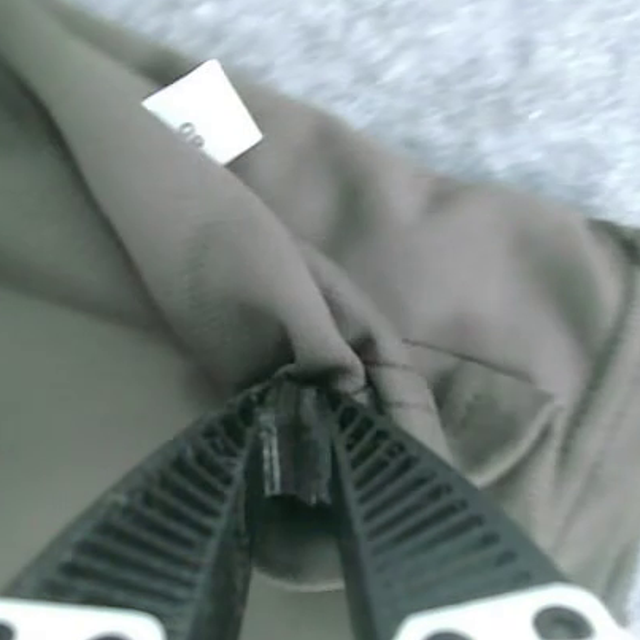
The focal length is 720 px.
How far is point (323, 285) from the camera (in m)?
0.139
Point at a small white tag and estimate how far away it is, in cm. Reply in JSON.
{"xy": [202, 107], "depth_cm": 13.9}
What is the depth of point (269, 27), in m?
0.147
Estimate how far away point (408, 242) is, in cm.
14.1
